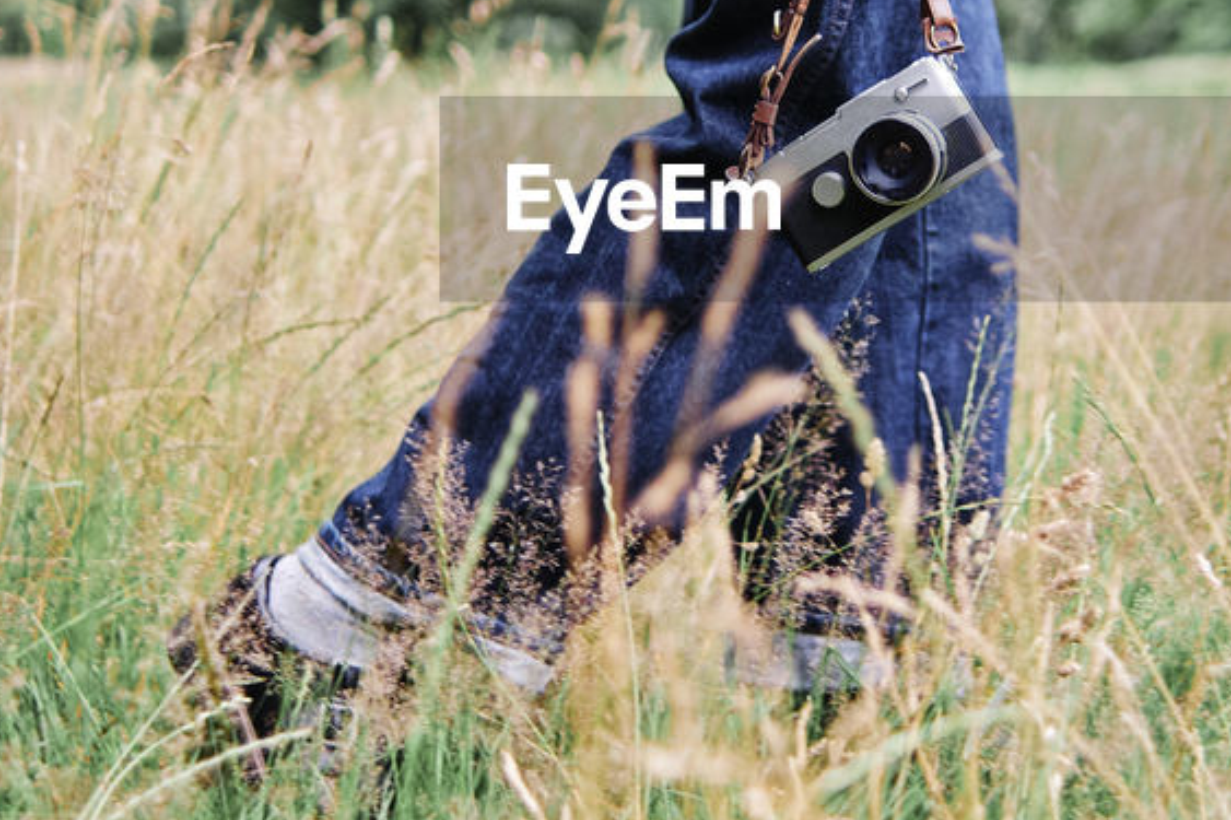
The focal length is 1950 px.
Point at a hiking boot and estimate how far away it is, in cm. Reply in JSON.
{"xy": [261, 681], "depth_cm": 122.8}
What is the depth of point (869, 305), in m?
1.30
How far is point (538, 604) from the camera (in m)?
1.22
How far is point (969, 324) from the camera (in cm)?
135.4
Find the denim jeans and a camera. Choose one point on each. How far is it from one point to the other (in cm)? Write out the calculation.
Denim jeans: at (646, 305), depth ≈ 124.2 cm
Camera: at (877, 160), depth ≈ 118.7 cm
Offset in the image plane ≈ 17.4 cm
Depth offset = 124.2 − 118.7 = 5.5 cm
Total distance = √(offset in the image plane² + depth offset²) = √(17.4² + 5.5²) = 18.2 cm
